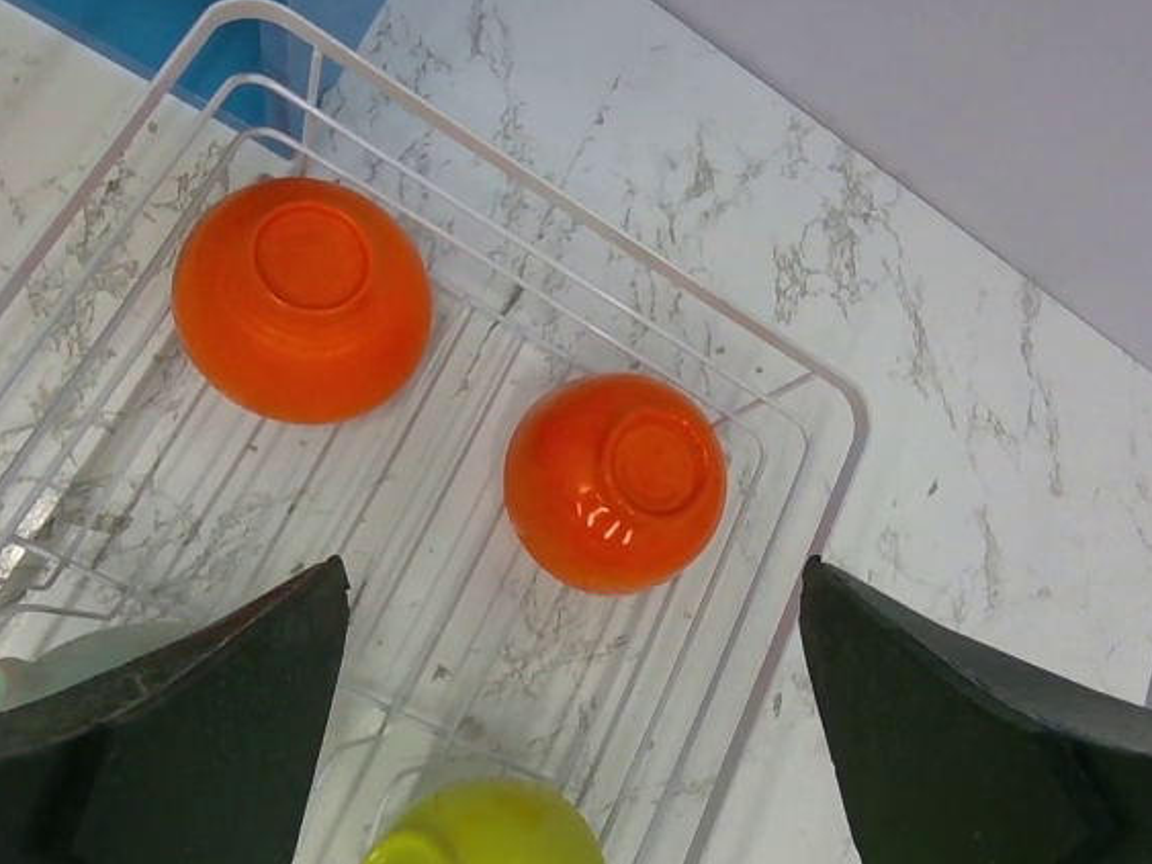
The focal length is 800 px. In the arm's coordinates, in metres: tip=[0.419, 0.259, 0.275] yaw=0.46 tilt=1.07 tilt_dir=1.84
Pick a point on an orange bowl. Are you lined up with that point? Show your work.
Orange bowl: pixel (301, 291)
Spot straight below the gripper: (397, 601)
Error right in the image ≈ -0.051 m
Error up in the image ≈ 0.119 m
Image right, in the arm's axes = (cos(yaw), sin(yaw)) = (cos(0.46), sin(0.46)) = (0.896, 0.444)
Image up, in the arm's axes = (-sin(yaw), cos(yaw)) = (-0.444, 0.896)
Move = error right × image right + error up × image up = -0.051 × (0.896, 0.444) + 0.119 × (-0.444, 0.896) = (-0.099, 0.084) m
Goal = tip + move = (0.419, 0.259) + (-0.099, 0.084) = (0.320, 0.343) m
Distance to move = √((-0.099)² + 0.084²) = 0.130 m
Lined up (within 0.02 m)? 0.130 ≥ 0.02, so no
